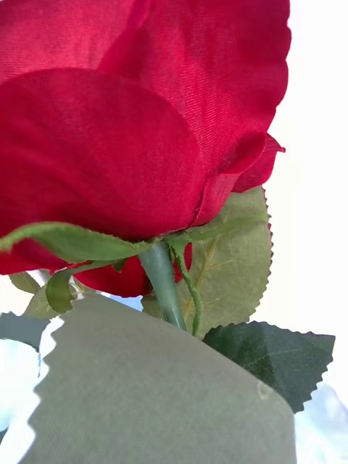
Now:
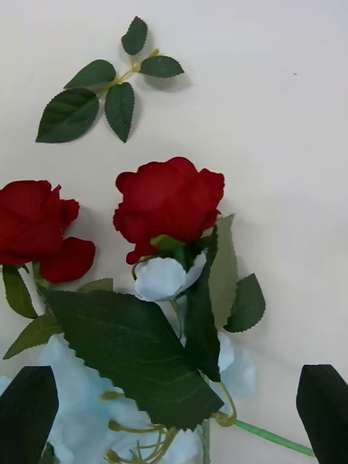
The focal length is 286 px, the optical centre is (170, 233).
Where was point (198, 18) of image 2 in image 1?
out of view
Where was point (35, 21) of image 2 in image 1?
out of view
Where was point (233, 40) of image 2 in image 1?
out of view
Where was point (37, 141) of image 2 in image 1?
out of view
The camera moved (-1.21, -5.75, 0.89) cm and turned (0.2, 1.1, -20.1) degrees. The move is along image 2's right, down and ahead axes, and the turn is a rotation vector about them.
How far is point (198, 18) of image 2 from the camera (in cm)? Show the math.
Same point in image 1: out of view, so can't triangulate
Depth by eye ~ 27.3 cm
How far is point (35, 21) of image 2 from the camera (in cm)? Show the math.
Same point in image 1: out of view, so can't triangulate
Depth by eye ~ 31.4 cm
